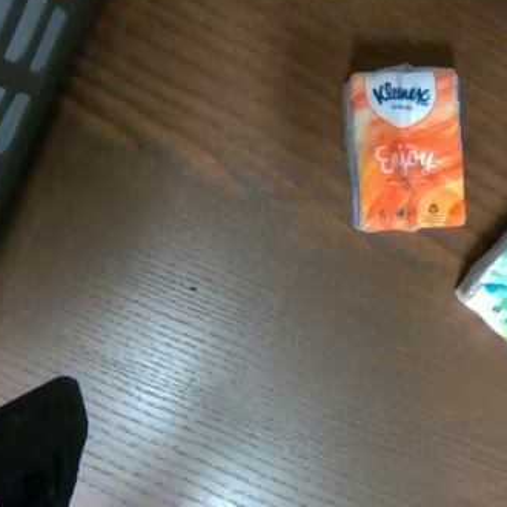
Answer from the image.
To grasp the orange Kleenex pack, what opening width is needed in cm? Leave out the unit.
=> 5.3
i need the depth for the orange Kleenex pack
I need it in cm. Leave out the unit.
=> 23.0
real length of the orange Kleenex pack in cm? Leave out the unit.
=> 7.5
